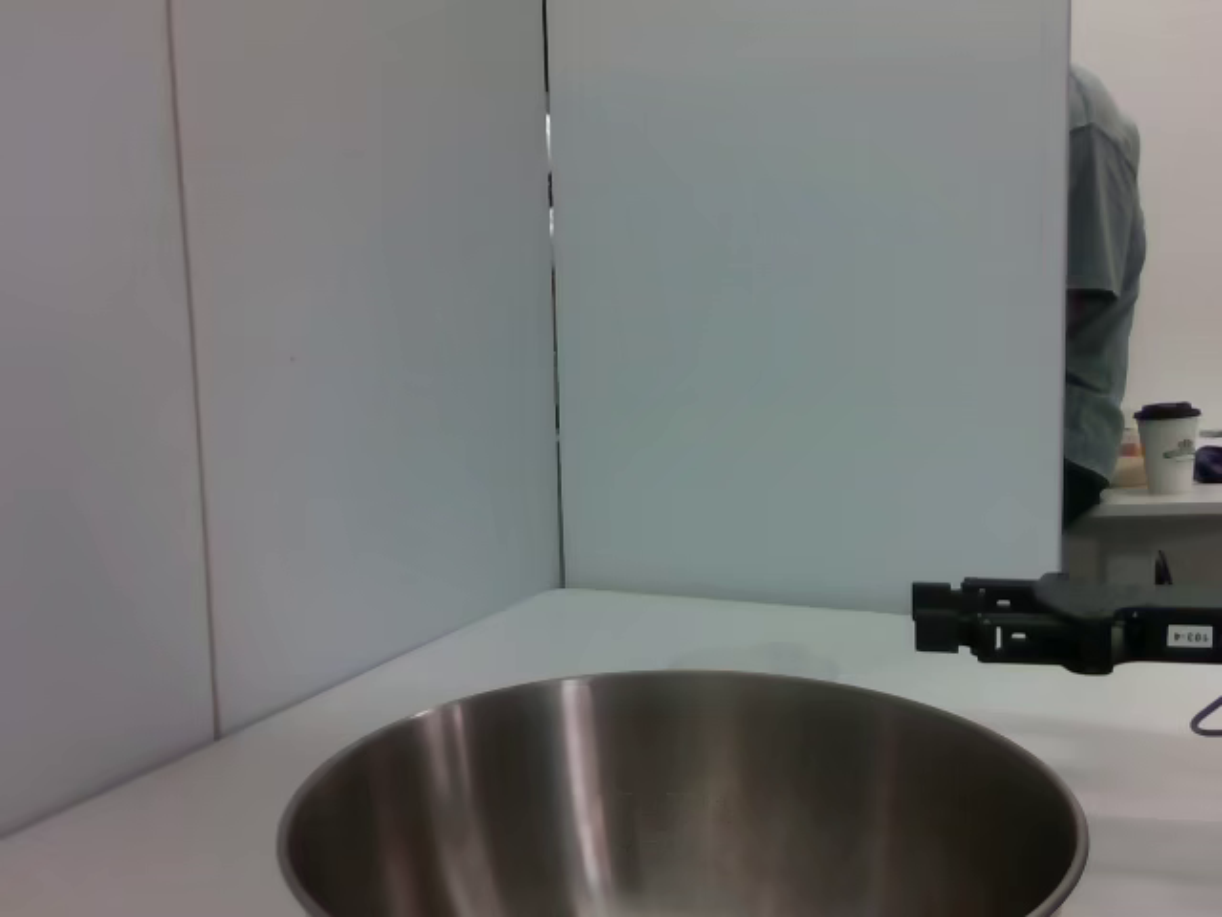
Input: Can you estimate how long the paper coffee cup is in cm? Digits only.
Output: 12
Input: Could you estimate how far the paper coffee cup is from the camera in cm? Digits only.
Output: 156
